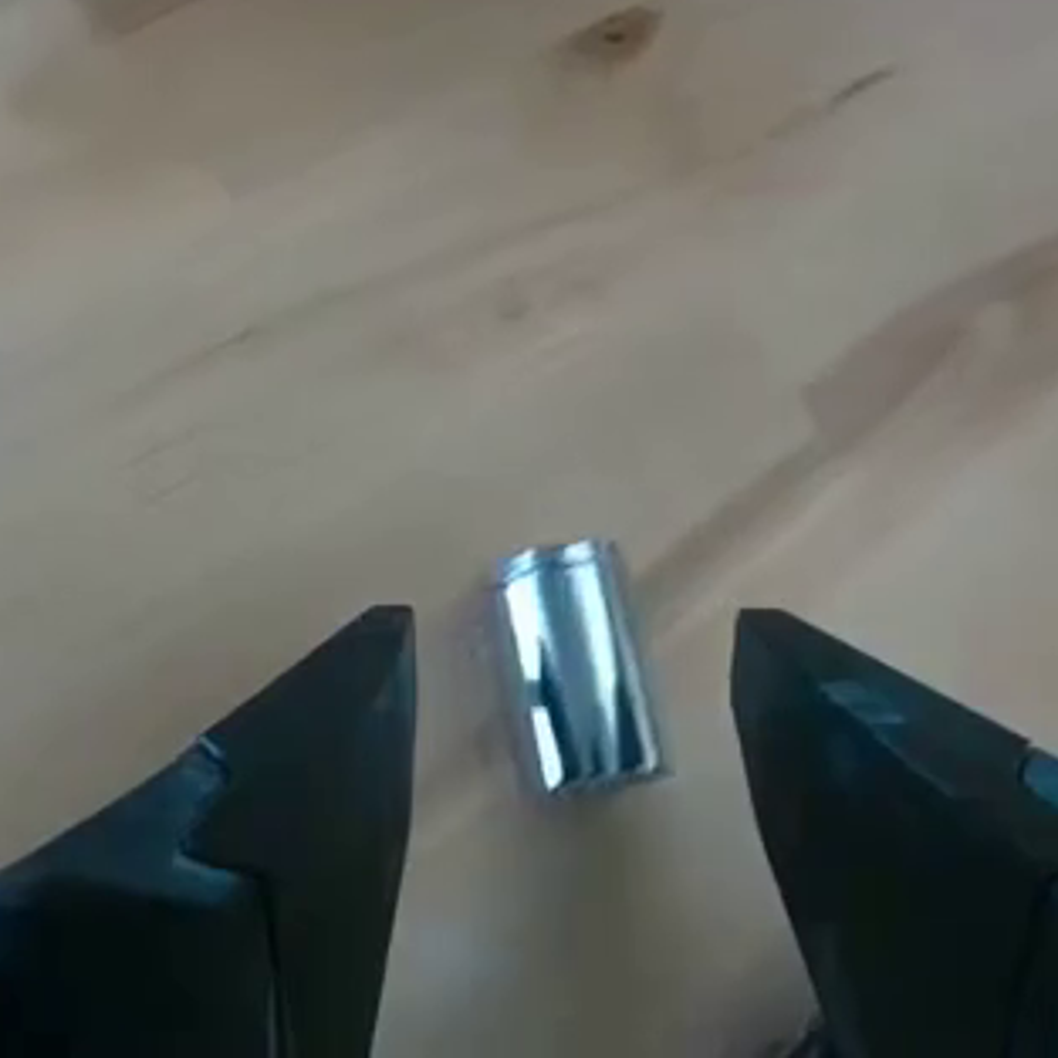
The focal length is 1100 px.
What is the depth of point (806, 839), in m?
0.09
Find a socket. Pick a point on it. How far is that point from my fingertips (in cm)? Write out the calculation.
Where the fingertips would meet: pixel (581, 652), depth ≈ 11.0 cm
Socket: pixel (569, 670), depth ≈ 11.7 cm
Ahead = object depth − fingertip depth = 11.7 − 11.0 = 0.7 cm
Right of the fingertips ≈ 0.0 cm
Down from the fingertips ≈ 0.3 cm
Total distance = √(ahead² + right² + down²) = √(0.7² + 0.0² + 0.3²) = 0.8 cm
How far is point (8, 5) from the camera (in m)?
0.15
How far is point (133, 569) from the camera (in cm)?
12.4
